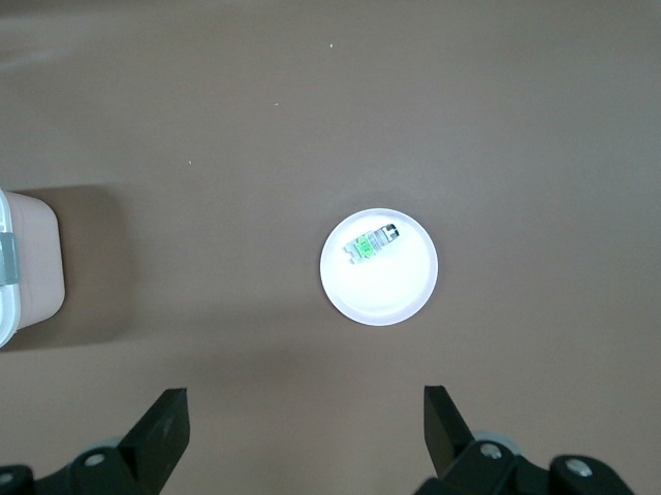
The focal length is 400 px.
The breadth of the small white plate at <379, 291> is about one hundred eighty-four millimetres.
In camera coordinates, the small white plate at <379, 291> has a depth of six hundred forty millimetres.
